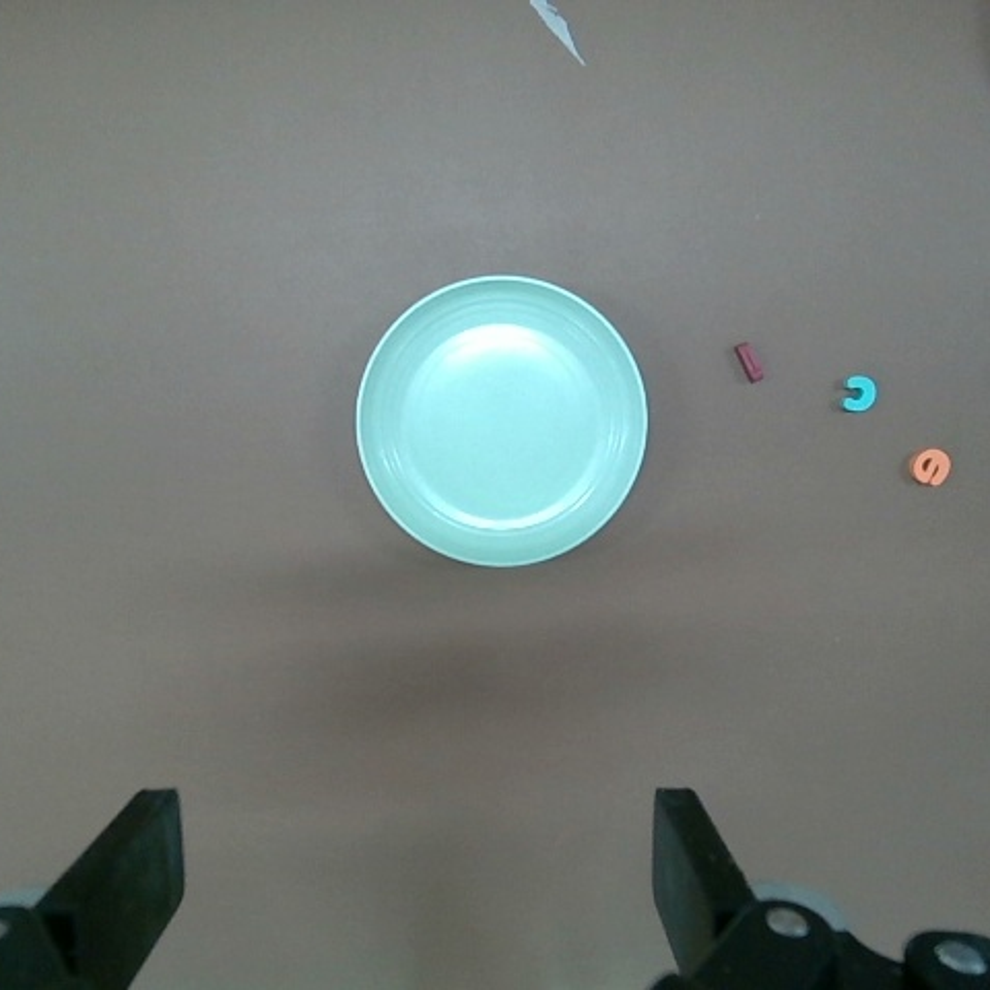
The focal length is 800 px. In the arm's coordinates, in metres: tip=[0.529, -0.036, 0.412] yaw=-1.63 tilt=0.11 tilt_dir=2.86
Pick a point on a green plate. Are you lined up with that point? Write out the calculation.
Green plate: pixel (502, 403)
Spot straight below the gripper: (469, 481)
Offset right in the picture ~ 0.024 m
Offset up in the picture ~ 0.055 m
Picture right, in the arm's axes = (cos(yaw), sin(yaw)) = (cos(-1.63), sin(-1.63)) = (-0.059, -0.998)
Picture up, in the arm's axes = (-sin(yaw), cos(yaw)) = (0.998, -0.059)
Move = offset right * picture right + offset up * picture up = 0.024 * (-0.059, -0.998) + 0.055 * (0.998, -0.059) = (0.053, -0.027) m
New position = tip + move = (0.529, -0.036) + (0.053, -0.027) = (0.582, -0.063) m
Length of the move = sqrt(0.053**2 + (-0.027)**2) = 0.059 m
Lined up (within 0.02 m)? 0.059 >= 0.02, so no
